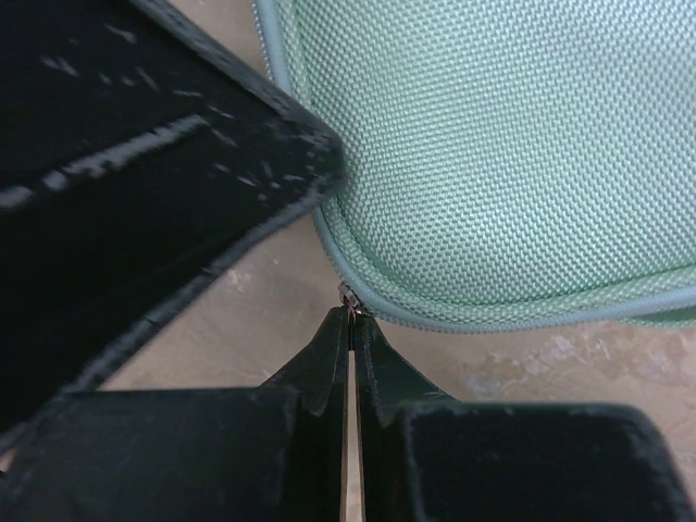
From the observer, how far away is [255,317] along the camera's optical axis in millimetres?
201

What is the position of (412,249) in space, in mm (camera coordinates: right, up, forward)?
(13, 4, 100)

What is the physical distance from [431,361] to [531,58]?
0.454 ft

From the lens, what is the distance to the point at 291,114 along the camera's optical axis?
0.08 metres

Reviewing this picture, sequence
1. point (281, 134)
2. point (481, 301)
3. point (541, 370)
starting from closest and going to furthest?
point (281, 134) → point (481, 301) → point (541, 370)

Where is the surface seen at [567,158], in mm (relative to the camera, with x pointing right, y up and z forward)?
(48, 25, 96)

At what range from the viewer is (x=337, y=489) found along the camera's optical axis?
0.223 feet

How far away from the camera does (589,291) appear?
98mm

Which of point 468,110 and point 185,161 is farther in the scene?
point 468,110

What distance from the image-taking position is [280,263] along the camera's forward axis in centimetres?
19.7

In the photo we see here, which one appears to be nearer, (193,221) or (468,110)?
(193,221)

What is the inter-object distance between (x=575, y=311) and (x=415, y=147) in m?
0.05

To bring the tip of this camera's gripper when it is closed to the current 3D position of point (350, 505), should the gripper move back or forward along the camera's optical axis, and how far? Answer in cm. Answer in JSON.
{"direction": "forward", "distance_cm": 5.8}

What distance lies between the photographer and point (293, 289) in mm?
199

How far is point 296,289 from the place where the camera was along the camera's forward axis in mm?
199

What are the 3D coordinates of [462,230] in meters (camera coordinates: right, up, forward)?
(0.024, 0.009, 0.097)

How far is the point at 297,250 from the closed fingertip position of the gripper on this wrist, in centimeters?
6.0

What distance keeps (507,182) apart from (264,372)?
5.89 inches

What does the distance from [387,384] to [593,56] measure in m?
0.09

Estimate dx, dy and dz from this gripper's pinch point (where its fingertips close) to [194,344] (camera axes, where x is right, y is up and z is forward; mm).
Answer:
(-76, -19, 54)

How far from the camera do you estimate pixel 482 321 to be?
9.8 centimetres

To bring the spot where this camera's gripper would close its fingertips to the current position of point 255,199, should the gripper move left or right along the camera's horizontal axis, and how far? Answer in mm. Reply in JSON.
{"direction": "left", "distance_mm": 17}

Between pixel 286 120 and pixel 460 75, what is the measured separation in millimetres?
47

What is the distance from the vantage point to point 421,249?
0.10 m

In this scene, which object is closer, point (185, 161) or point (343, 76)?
point (185, 161)

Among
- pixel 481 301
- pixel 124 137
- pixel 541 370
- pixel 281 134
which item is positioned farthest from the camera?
pixel 541 370
